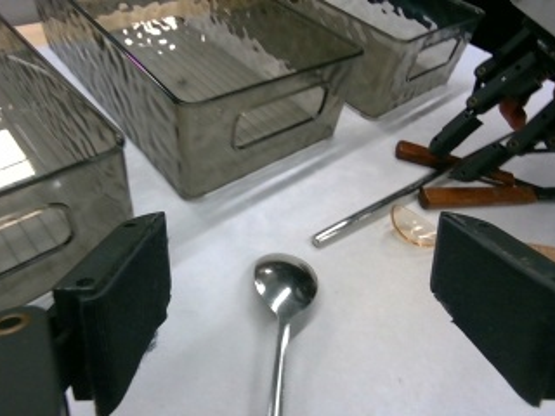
Using depth, how far is the spoon @ (283, 295) from the point at (202, 370)?
A) 11.0 cm B) 5.6 cm C) 2.9 cm
-> B) 5.6 cm
Need depth of the spoon @ (283, 295) from the camera.
A) 9.8 cm B) 20.6 cm
-> B) 20.6 cm
Which is the more distant of the point at (425, 115) and the point at (382, 300)?
A) the point at (425, 115) B) the point at (382, 300)
-> A) the point at (425, 115)
How far off is the point at (495, 285) from whoever took this picture?
A) 7.7 cm B) 36.6 cm C) 16.7 cm
-> A) 7.7 cm
